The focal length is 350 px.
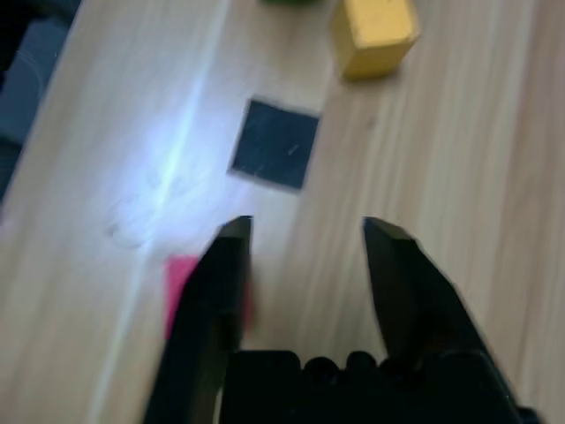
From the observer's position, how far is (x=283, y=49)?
22.7cm

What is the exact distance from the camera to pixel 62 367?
18.9 cm

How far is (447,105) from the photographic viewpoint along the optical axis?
0.23 metres

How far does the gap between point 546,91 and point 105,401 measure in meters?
0.34

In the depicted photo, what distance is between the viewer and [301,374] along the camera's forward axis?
6.0 cm

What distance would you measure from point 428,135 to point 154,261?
7.38 inches

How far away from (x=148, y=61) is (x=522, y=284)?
0.27 meters

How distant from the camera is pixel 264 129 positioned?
21.8 centimetres

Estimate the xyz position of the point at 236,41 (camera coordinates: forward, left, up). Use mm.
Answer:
(224, 27, 110)

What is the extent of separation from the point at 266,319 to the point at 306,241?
0.167 feet

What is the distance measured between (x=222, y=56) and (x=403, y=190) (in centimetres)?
14.4

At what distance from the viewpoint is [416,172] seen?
0.724ft

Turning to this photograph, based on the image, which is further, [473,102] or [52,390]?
[473,102]

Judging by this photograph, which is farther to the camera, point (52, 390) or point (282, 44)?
point (282, 44)

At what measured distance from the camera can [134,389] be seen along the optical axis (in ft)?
0.62

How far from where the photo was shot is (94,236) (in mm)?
201

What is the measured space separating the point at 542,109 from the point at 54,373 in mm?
342

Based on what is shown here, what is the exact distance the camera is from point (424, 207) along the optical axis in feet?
0.71

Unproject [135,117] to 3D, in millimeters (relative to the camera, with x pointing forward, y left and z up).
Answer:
(213, 87, 58)

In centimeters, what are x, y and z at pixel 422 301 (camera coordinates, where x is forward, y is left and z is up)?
(8.7, -3.6, -2.3)
